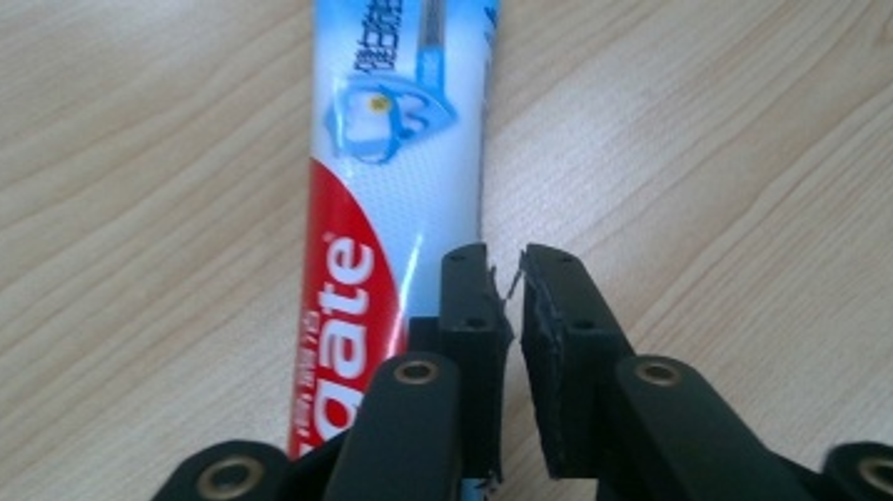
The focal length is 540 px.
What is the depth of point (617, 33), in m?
0.174
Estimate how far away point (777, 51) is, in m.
0.174
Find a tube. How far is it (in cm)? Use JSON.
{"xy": [402, 51], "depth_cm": 14.0}
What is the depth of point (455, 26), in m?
0.147
